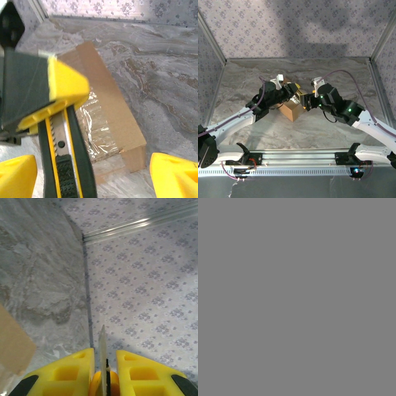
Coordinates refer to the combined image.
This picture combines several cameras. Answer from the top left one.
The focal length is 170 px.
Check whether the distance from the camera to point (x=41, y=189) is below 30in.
yes
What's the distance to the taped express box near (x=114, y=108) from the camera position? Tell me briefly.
Approximately 9.5in.
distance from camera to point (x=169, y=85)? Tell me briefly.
I'd say 17.0in.
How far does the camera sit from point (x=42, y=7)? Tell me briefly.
Approximately 30.3in.
